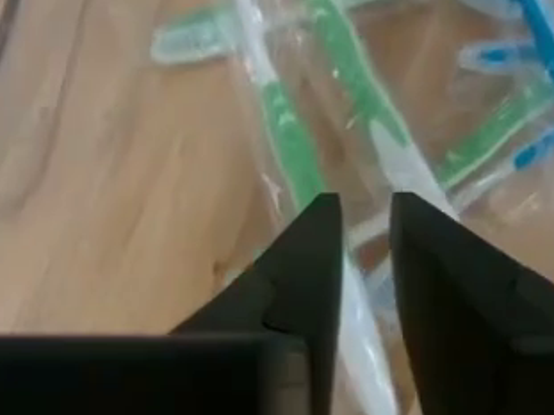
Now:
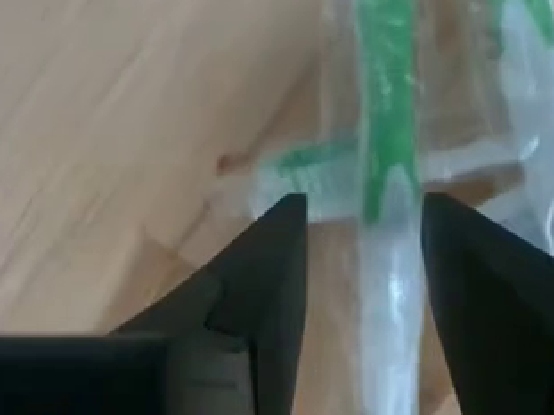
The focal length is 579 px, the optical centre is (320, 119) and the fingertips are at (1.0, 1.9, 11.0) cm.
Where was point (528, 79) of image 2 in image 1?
[396, 170]
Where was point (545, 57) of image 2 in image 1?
[403, 154]
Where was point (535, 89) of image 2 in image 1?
[401, 175]
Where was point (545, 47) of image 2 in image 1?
[401, 147]
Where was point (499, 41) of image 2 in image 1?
[373, 153]
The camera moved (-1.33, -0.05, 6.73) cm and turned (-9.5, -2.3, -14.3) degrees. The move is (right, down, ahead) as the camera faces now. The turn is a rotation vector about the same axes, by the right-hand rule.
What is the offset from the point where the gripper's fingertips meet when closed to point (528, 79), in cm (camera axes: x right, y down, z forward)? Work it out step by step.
Same point in image 1: (396, 170)
Lens distortion: small
Without the rotation = (396, 170) rotated by (9.5, 2.3, 14.3) degrees = (416, 95)
Disparity in x = 416 − 528 = -112 px
Pixels from centre = 416 − 320 = 96 px
Depth = (focal length × move right − pixels from centre × move ahead) / disparity = (579 × (-1.33) − 96 × 6.73) / (-112) = (-770.07 − 646.08) / (-112) = -1416.15 / (-112) = 12.6 cm
Right of the camera = (x − centre x) × depth / focal length = (528 − 320) × 12.6 / 579 = 4.5 cm
Down from the camera = (y − centre y) × depth / focal length = (79 − 119) × 12.6 / 579 = -0.9 cm
Offset = (right, down, depth) − fingertips = (4.5, -0.9, 12.6) − (1.0, 1.9, 11.0) = (3.5, -2.8, 1.6) cm
Between the fingers? no
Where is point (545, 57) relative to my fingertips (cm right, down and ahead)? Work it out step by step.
Same point in image 1: (403, 154)
Lens distortion: small
Without the rotation = (403, 154) rotated by (9.5, 2.3, 14.3) degrees = (427, 81)
Disparity in x = 427 − 545 = -118 px
Pixels from centre = 427 − 320 = 107 px
Depth = (focal length × move right − pixels from centre × move ahead) / disparity = (579 × (-1.33) − 107 × 6.73) / (-118) = (-770.07 − 720.11) / (-118) = -1490.18 / (-118) = 12.6 cm
Right of the camera = (x − centre x) × depth / focal length = (545 − 320) × 12.6 / 579 = 4.9 cm
Down from the camera = (y − centre y) × depth / focal length = (57 − 119) × 12.6 / 579 = -1.3 cm
Offset = (right, down, depth) − fingertips = (4.9, -1.3, 12.6) − (1.0, 1.9, 11.0) = (3.9, -3.2, 1.6) cm
Between the fingers? no
